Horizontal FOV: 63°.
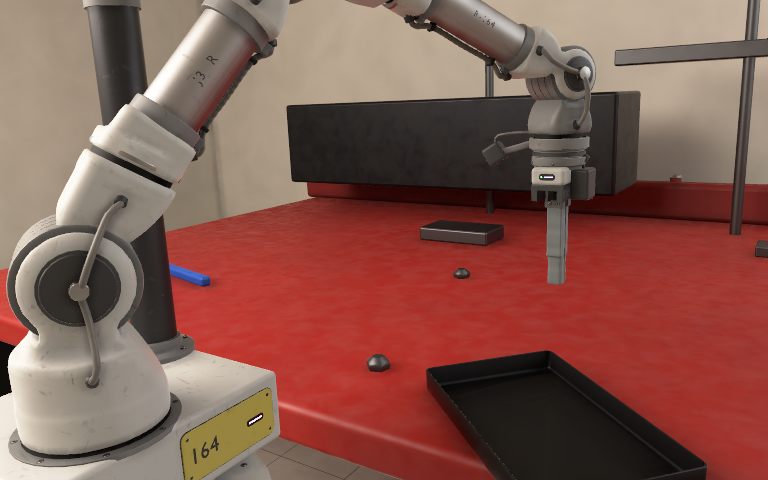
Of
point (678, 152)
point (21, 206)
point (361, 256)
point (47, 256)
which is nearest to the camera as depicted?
point (47, 256)

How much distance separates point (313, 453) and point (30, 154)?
1.952m

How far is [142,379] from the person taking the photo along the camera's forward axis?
55.4 centimetres

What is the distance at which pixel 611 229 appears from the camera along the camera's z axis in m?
2.096

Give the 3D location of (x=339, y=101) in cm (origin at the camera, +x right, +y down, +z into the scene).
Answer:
(-23.5, -73.1, 330.8)

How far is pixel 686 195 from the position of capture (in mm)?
2154

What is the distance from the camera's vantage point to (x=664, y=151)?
2487mm

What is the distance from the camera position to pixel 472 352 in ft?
3.718

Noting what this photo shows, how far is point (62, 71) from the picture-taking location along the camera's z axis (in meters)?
3.066

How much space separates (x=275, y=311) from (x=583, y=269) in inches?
31.59

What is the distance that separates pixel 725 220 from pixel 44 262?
214.2cm

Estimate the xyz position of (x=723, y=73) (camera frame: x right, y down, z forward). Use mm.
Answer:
(1258, -617, 2322)

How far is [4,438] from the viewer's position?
0.572 meters

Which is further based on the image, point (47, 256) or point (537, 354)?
point (537, 354)

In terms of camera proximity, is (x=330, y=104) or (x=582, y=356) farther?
(x=330, y=104)

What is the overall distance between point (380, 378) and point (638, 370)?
1.396 feet

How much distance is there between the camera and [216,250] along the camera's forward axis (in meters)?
2.031

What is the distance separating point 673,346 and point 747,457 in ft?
1.181

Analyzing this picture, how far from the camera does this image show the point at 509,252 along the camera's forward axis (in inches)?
72.65

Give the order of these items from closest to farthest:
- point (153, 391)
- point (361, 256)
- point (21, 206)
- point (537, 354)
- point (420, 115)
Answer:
point (153, 391) → point (537, 354) → point (361, 256) → point (420, 115) → point (21, 206)

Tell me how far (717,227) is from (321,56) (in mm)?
2114

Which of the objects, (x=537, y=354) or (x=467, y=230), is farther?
(x=467, y=230)

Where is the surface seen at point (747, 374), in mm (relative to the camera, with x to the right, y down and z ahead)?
(581, 215, 1002)
